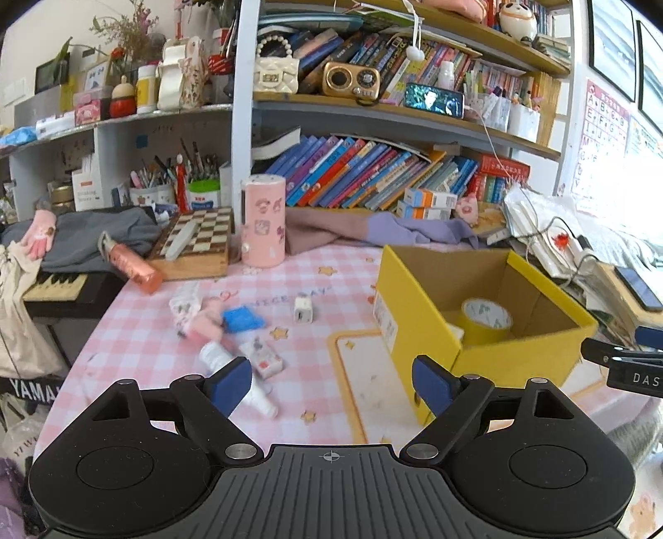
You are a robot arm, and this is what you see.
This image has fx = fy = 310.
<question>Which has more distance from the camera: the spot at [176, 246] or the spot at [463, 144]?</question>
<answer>The spot at [463, 144]</answer>
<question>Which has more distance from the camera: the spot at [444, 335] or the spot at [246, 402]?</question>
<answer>The spot at [246, 402]</answer>
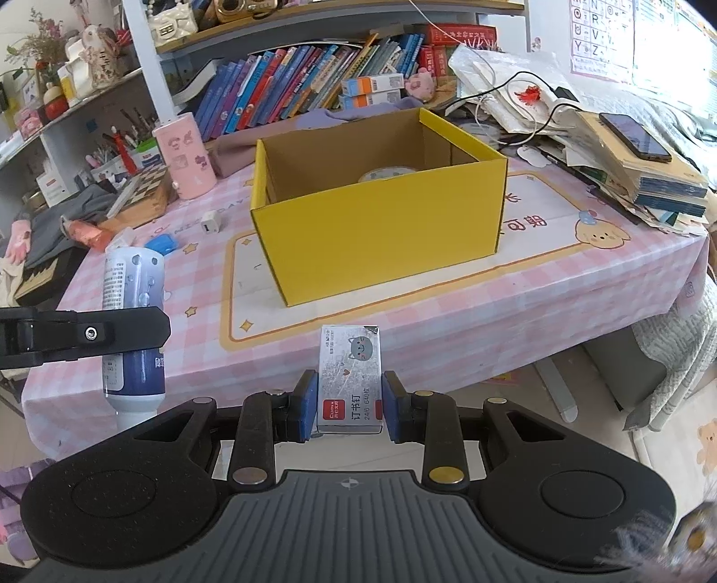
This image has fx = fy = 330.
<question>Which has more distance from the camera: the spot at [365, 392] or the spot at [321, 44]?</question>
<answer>The spot at [321, 44]</answer>
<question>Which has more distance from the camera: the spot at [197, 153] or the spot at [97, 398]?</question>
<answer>The spot at [197, 153]</answer>
